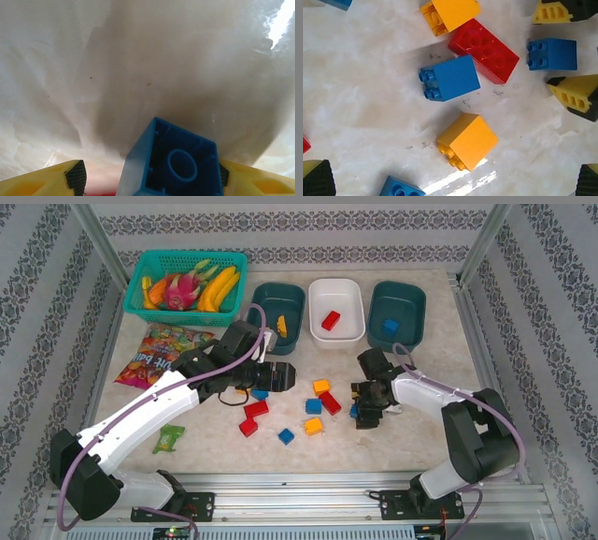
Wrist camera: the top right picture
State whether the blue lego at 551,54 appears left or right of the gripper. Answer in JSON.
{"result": "right"}
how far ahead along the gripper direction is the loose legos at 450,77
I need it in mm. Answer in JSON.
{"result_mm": 175}
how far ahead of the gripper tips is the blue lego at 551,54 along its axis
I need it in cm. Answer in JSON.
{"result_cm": 22.9}
